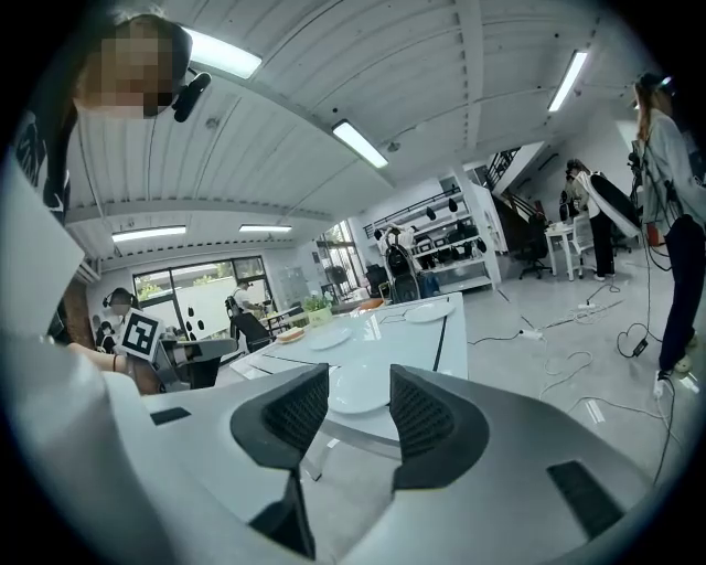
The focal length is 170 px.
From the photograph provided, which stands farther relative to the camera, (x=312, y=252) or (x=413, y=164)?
(x=312, y=252)

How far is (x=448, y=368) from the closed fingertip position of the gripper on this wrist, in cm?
21.8

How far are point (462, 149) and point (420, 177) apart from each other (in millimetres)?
1116

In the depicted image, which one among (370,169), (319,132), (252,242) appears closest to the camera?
(319,132)

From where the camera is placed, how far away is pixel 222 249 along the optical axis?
359.6 cm

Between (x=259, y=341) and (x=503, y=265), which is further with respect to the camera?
(x=503, y=265)

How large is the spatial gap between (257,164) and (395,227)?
7.157 feet

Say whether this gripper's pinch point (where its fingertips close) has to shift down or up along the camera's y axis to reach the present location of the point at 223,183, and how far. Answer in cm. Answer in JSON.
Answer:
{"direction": "up", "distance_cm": 154.1}

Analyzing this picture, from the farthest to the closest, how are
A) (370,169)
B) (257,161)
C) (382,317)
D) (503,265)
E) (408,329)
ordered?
(503,265)
(370,169)
(257,161)
(382,317)
(408,329)

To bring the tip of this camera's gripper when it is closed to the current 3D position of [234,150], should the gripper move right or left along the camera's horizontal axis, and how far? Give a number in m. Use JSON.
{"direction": "left", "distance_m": 1.464}

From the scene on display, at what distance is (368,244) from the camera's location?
20.878ft

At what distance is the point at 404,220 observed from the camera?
333.5 centimetres

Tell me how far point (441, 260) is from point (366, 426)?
322.9cm

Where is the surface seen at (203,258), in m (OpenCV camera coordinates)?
(-3.900, -0.666, 3.335)

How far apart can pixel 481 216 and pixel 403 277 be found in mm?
2232

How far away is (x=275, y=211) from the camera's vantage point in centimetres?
306.8

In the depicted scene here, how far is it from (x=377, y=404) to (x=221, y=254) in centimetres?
520.7

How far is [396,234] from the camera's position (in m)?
2.302

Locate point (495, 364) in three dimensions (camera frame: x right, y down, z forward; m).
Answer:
(1.089, 0.624, 0.993)

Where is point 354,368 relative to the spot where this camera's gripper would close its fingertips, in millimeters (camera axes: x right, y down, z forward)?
(4, 119, 214)

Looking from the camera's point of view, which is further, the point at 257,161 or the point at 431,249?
the point at 431,249

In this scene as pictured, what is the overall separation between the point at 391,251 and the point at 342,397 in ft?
7.011

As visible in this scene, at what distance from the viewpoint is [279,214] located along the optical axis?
3167 millimetres

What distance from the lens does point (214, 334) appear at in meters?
3.323

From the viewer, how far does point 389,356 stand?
33.1cm

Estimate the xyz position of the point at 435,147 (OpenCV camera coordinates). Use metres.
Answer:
(1.500, -2.615, 2.445)

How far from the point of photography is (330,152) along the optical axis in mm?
2107
